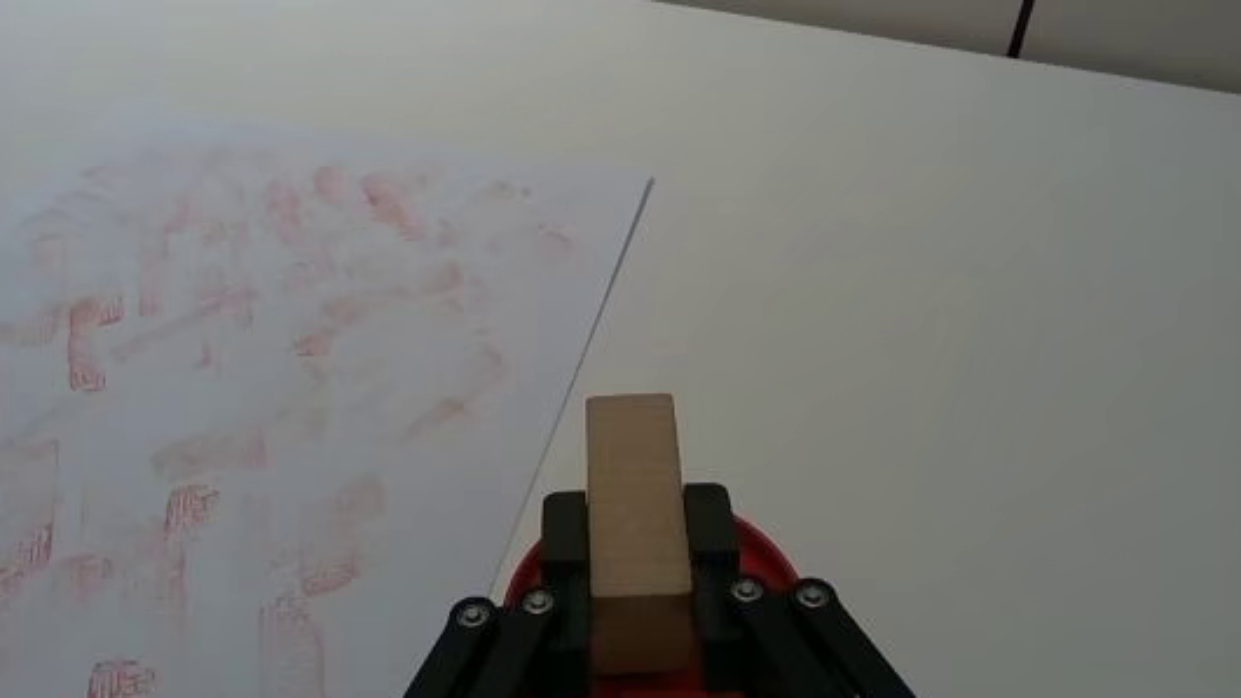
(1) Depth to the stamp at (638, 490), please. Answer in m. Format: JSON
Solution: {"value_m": 0.163}
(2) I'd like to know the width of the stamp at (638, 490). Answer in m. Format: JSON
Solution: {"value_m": 0.017}
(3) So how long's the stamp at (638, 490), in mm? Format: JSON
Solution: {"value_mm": 49}
